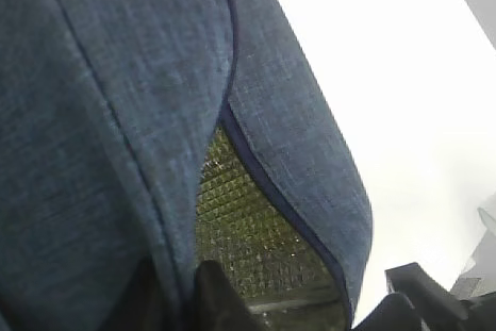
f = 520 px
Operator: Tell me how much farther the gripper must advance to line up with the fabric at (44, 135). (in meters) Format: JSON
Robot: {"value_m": 0.005}
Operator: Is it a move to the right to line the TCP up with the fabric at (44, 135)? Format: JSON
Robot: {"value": false}
